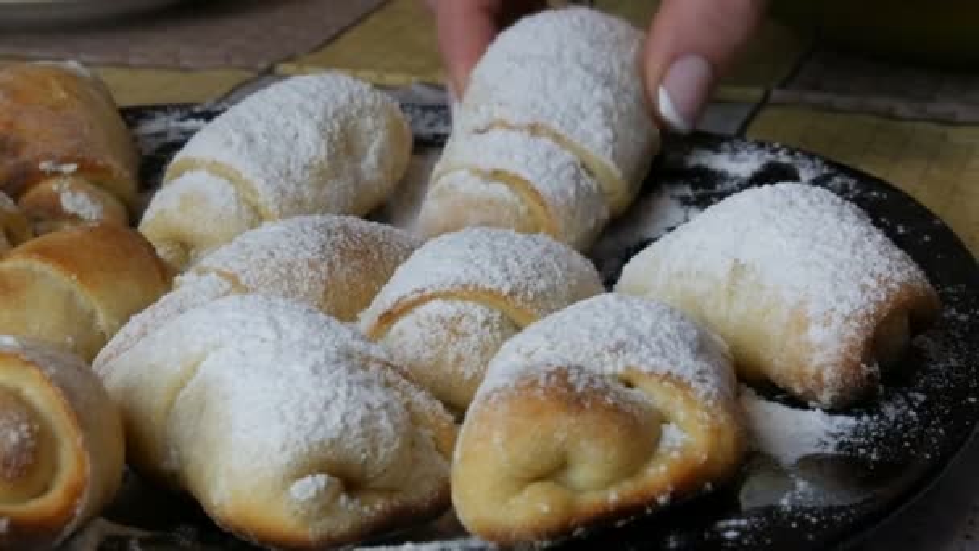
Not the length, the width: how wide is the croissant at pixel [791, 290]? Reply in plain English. Something like 0.053 metres.
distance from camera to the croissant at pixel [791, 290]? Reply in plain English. It's roughly 0.598 metres from the lens.
